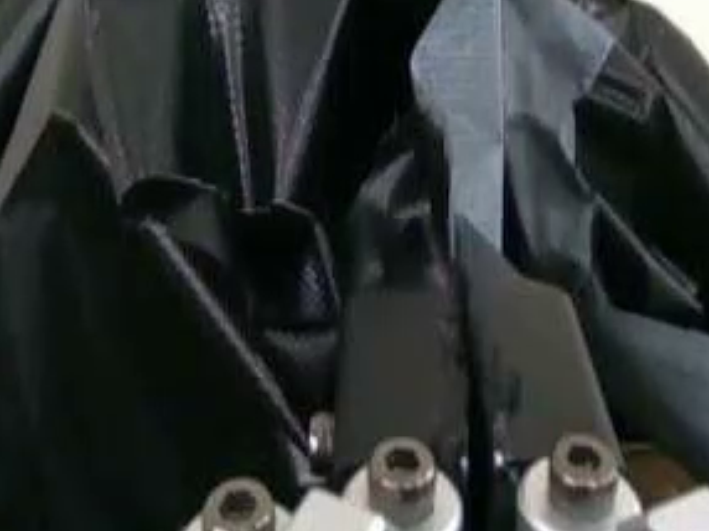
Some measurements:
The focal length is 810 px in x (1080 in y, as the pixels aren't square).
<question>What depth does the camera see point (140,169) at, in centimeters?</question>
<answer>About 14.7 cm.</answer>
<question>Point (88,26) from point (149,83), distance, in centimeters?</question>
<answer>About 1.4 cm.</answer>
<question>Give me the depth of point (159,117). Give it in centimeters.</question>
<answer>About 15.0 cm.</answer>
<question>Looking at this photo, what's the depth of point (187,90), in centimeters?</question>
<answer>About 15.2 cm.</answer>
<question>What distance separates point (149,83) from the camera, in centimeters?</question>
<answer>About 15.0 cm.</answer>
